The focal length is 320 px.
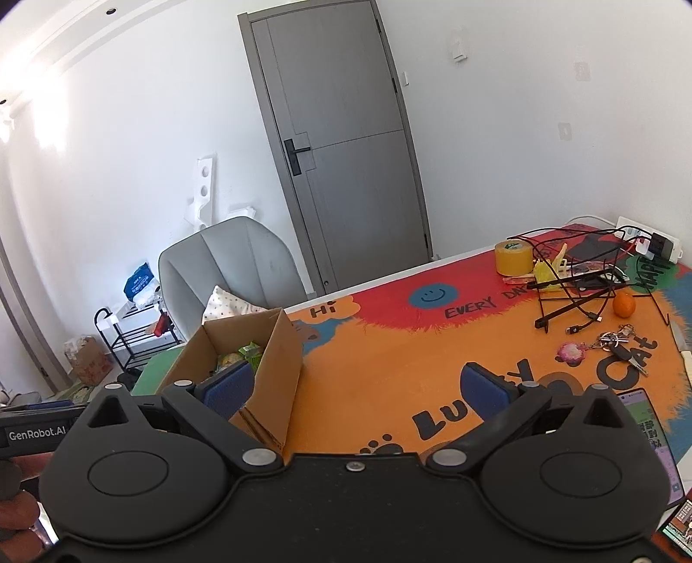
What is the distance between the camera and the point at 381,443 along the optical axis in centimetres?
33.9

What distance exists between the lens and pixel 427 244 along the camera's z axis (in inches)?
88.93

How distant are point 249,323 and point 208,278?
0.624 metres

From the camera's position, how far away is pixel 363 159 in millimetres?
1966

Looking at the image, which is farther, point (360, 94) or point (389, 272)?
point (389, 272)

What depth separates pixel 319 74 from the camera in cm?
171.4

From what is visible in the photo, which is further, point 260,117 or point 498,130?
point 260,117

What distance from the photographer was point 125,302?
1.941 meters

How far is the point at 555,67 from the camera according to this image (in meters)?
0.619

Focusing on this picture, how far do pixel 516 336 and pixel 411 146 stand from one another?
72.00 inches

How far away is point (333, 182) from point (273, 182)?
0.375 meters

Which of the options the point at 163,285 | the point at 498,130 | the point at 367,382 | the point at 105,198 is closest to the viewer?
the point at 367,382

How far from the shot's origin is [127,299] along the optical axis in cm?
195.7

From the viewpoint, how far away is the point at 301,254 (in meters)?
2.136

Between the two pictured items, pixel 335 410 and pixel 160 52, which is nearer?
pixel 335 410

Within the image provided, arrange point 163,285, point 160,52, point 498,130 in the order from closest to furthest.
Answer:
1. point 163,285
2. point 498,130
3. point 160,52

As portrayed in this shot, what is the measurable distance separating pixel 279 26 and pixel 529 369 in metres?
2.176

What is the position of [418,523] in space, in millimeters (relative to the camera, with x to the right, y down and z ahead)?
(11, 38, 39)

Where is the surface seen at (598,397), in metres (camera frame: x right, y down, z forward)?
(0.071, 0.033, 0.067)

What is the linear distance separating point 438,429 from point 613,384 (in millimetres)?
238

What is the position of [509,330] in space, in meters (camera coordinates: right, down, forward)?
(0.251, 0.076, 0.450)

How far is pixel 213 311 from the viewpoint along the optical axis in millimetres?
976

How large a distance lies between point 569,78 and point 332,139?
1.503m
